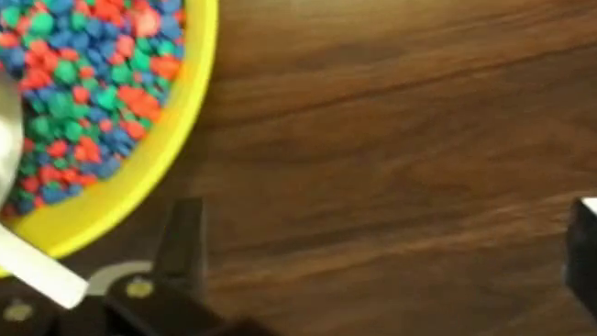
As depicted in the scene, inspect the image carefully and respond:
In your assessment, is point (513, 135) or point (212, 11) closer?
point (212, 11)

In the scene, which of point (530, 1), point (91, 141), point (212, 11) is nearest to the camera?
point (212, 11)

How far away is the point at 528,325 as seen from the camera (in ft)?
1.00

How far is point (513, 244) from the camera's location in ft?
0.98

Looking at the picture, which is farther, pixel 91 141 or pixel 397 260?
pixel 397 260

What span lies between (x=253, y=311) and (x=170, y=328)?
0.21 meters

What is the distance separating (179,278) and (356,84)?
176 millimetres

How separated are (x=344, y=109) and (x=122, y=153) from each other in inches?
3.73

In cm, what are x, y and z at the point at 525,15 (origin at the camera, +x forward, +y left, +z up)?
(27.9, -9.2, 6.2)

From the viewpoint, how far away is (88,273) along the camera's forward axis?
30.7 cm

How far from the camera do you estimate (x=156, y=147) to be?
9.19 inches

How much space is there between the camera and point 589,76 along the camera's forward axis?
0.936 ft

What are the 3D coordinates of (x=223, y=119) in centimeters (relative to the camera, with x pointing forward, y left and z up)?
(28.9, 3.3, 2.1)

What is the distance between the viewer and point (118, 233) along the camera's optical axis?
0.991 ft

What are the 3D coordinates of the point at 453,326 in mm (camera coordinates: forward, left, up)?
(306, -68, -70)

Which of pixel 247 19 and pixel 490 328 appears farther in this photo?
pixel 490 328

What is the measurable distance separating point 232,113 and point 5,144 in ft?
0.31

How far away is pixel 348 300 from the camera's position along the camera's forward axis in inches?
11.96

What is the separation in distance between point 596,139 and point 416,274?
9.4 centimetres

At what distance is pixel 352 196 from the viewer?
29.5 centimetres

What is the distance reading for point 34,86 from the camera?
250mm

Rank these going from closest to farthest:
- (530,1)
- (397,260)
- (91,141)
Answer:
(91,141), (530,1), (397,260)

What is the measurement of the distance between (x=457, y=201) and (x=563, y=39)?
0.261ft
